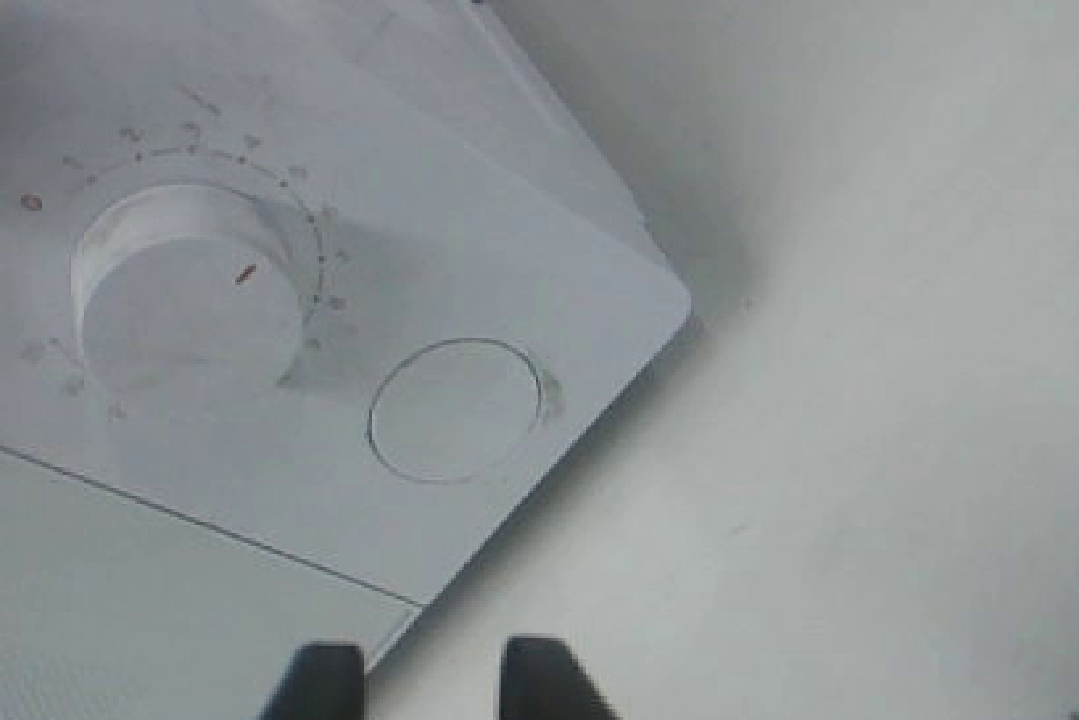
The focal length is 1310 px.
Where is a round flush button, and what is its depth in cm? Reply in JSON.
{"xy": [455, 410], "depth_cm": 26.0}
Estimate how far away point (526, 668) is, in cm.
11.1
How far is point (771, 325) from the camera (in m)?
0.267
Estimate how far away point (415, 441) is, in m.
0.262
